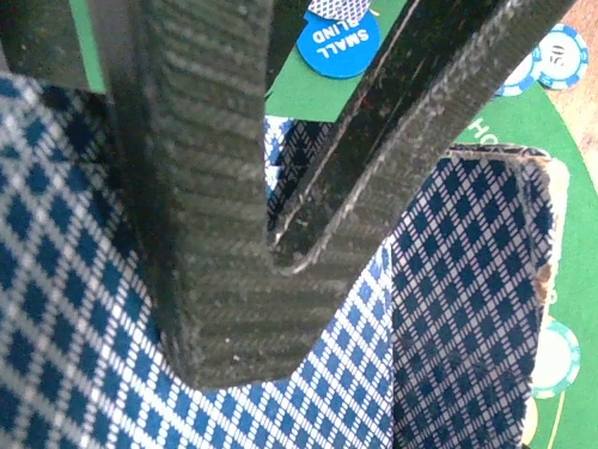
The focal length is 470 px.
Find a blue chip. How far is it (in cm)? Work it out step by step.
Pixel: (339, 48)
Edges: (338, 20), (338, 78)
Size in pixels = 78 - 20 = 58 px
Real size ~ 3.3 cm
Distance from the camera = focal length * real size / size in pixels = 470 * 3.3 / 58 = 26.7 cm
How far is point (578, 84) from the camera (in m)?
0.289
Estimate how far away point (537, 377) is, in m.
0.232
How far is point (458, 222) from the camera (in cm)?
6.0
